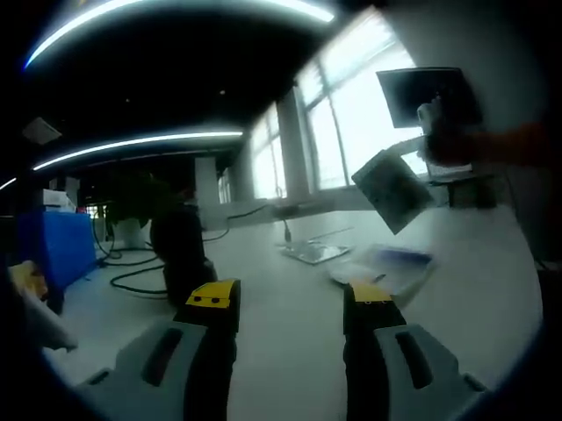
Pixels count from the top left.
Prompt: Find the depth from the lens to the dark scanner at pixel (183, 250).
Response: Approximately 0.7 ft.

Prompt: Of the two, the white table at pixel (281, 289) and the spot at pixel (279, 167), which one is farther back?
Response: The spot at pixel (279, 167).

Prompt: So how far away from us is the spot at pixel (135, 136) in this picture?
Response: Approximately 7.9 ft.

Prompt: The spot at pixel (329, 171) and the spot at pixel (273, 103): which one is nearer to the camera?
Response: The spot at pixel (329, 171).

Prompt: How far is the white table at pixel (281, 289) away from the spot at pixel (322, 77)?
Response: Approximately 7.6 ft.

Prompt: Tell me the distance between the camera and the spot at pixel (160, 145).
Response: Approximately 9.8 ft.

